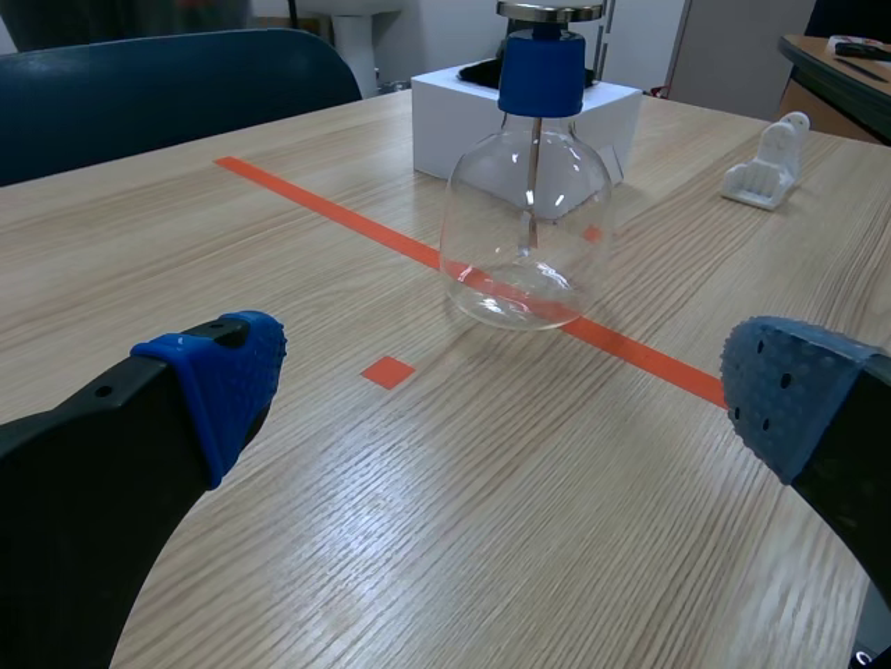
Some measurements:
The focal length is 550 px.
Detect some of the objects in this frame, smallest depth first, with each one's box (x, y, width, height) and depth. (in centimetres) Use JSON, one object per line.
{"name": "round glass flask", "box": [440, 22, 171, 308], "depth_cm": 25.7}
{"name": "white box", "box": [412, 66, 230, 118], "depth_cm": 43.5}
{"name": "white plastic holder", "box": [721, 112, 89, 98], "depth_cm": 44.1}
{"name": "dark blue chair", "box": [0, 29, 361, 156], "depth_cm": 48.7}

